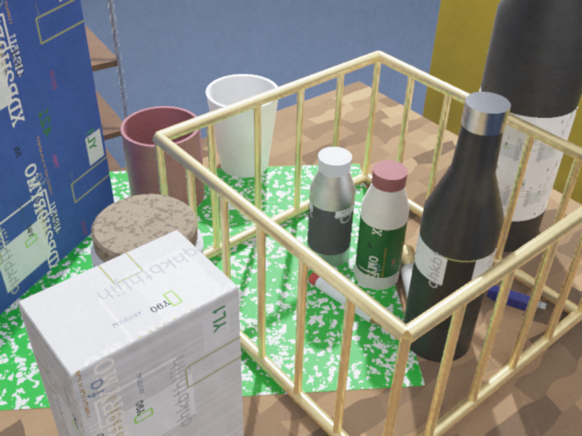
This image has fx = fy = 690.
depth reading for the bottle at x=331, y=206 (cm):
63.2
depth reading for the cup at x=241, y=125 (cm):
74.1
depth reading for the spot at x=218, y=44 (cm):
273.4
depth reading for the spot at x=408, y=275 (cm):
64.6
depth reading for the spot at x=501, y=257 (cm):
67.8
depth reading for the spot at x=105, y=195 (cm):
71.2
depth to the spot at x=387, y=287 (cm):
65.5
